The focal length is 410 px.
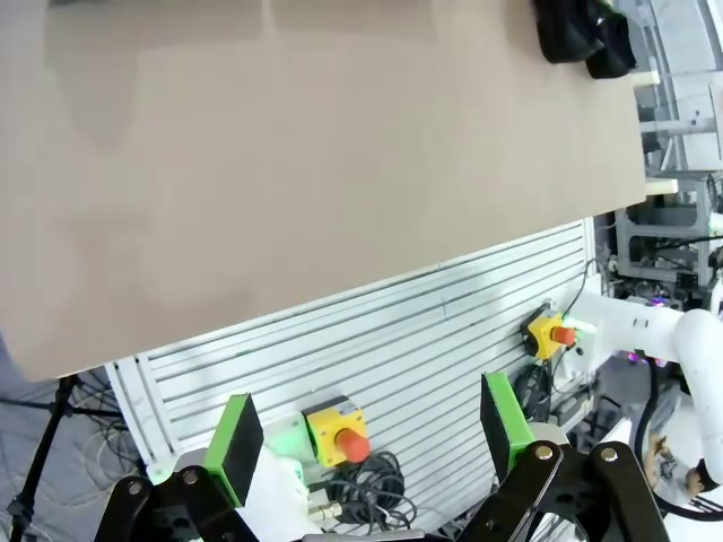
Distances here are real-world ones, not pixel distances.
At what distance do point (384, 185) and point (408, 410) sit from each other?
0.416m

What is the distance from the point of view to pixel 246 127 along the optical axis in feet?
1.196

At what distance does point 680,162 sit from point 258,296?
479.0 centimetres

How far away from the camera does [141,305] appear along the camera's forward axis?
335 mm

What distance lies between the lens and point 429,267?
26.52 inches

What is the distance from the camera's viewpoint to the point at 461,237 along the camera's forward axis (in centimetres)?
51.8

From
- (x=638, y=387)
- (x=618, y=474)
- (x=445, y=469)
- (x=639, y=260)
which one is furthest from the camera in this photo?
(x=638, y=387)

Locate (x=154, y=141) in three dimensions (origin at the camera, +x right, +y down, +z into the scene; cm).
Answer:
(-18.9, -12.2, 32.3)

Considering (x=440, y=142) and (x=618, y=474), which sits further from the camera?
(x=440, y=142)

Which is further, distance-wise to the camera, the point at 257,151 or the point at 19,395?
the point at 19,395

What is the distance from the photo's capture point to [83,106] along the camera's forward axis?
28.2cm

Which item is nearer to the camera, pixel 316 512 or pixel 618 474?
pixel 618 474

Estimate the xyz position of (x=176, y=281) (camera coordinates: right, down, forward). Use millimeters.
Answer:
(-171, 4, 350)

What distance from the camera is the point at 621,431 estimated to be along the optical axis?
0.990 metres

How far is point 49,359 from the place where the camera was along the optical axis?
29.1cm

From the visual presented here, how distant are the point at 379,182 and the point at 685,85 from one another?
15.077 feet

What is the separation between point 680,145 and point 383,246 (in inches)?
185.27

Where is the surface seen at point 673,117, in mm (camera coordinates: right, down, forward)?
(3355, -1725, 3288)

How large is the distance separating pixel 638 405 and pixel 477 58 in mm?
2409

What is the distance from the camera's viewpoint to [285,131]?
0.385 metres

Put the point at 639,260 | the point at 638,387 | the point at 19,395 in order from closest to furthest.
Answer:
the point at 19,395 < the point at 639,260 < the point at 638,387

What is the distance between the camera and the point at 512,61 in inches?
21.22

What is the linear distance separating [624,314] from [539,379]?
238 millimetres
